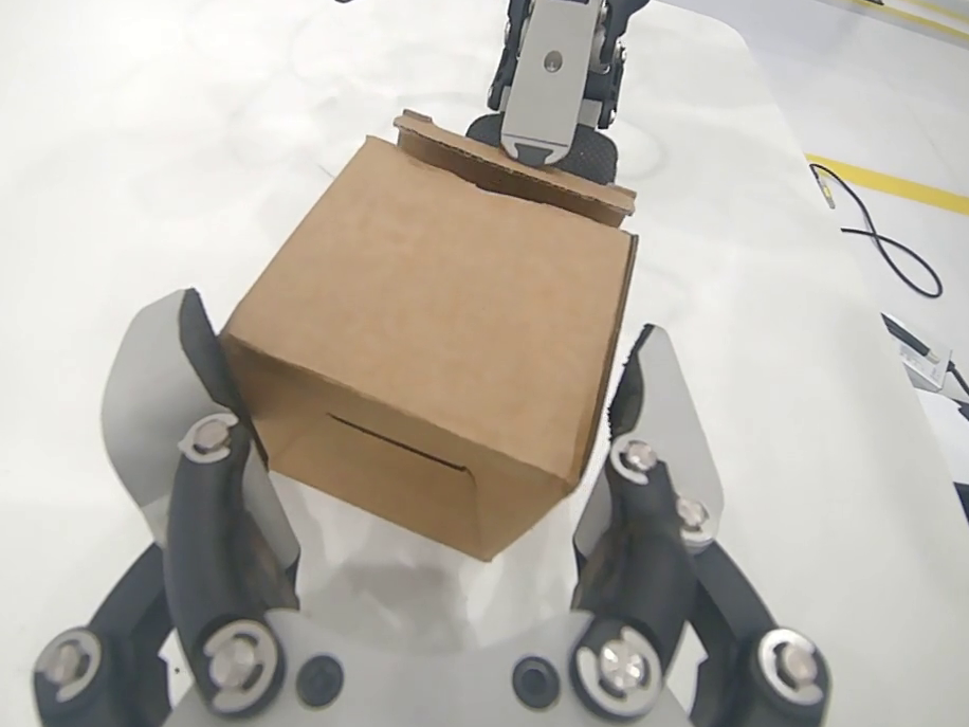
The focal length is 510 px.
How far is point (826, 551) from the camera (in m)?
0.178
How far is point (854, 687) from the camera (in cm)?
15.2
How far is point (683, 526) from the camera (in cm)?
8.2
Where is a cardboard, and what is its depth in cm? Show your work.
Position in the image: (420, 352)
Edge pixels: (265, 270), (604, 393)
Size in pixels = √((604 - 265)² + (393 - 270)²) = 361 px
Real size ≈ 7.9 cm
Distance from the camera = focal length × real size / size in pixels = 510 × 7.9 / 361 = 11.2 cm
